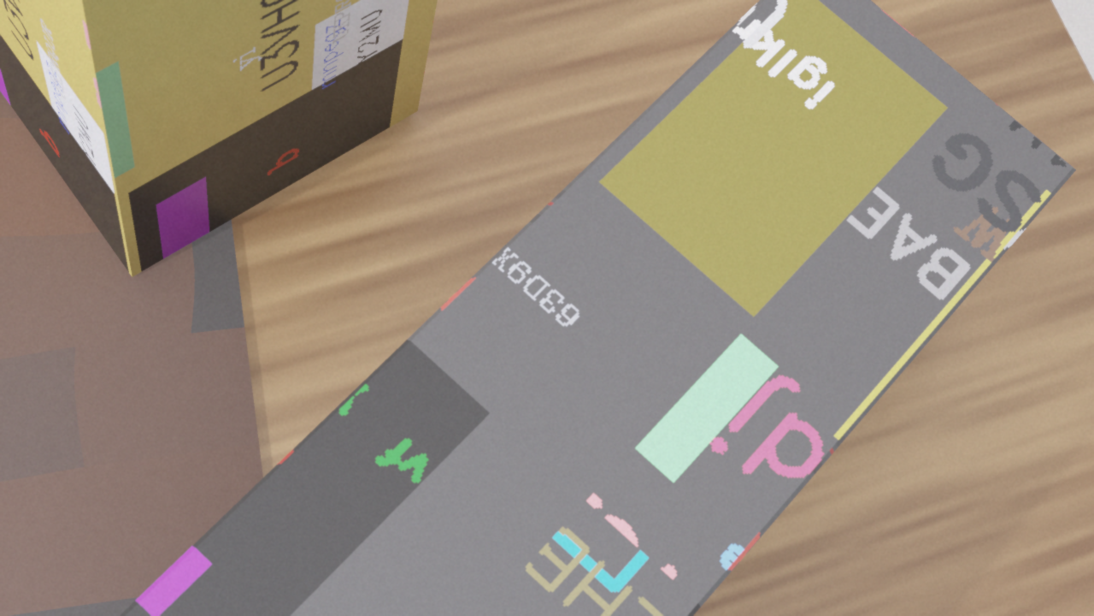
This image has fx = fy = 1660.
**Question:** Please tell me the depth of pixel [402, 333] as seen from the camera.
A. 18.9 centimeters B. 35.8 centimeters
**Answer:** B

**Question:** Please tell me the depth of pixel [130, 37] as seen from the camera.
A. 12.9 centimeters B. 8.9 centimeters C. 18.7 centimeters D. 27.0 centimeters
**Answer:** D

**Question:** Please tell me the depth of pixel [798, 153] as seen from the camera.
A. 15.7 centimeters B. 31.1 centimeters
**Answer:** B

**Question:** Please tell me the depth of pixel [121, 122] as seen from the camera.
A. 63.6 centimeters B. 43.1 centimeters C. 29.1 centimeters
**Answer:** C

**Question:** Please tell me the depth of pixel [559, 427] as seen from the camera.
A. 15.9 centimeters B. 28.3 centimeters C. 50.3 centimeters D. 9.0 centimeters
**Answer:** B

